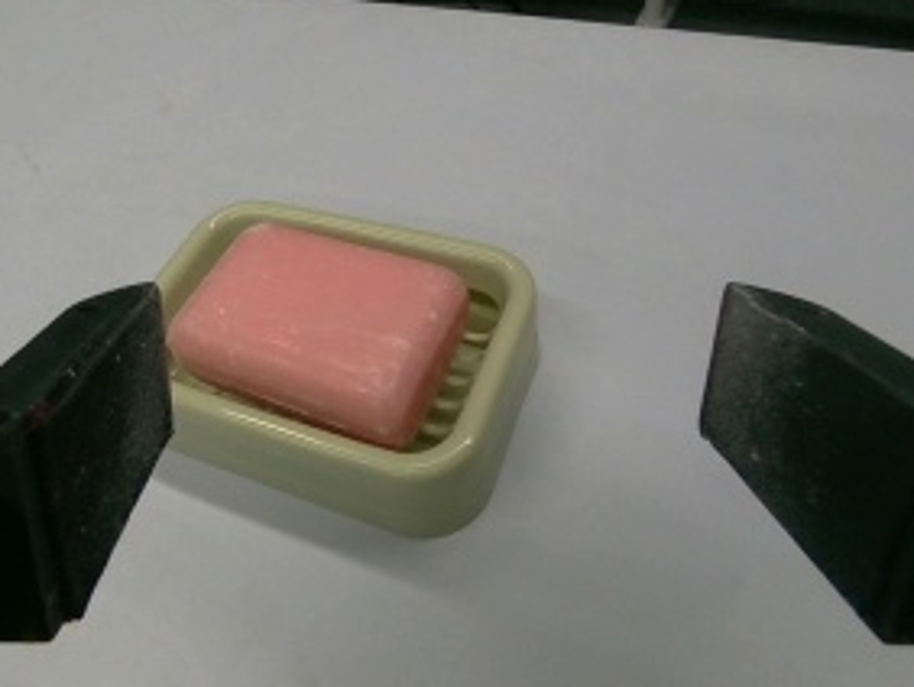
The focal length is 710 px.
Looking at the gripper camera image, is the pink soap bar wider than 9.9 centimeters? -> no
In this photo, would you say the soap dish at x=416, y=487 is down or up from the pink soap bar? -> down
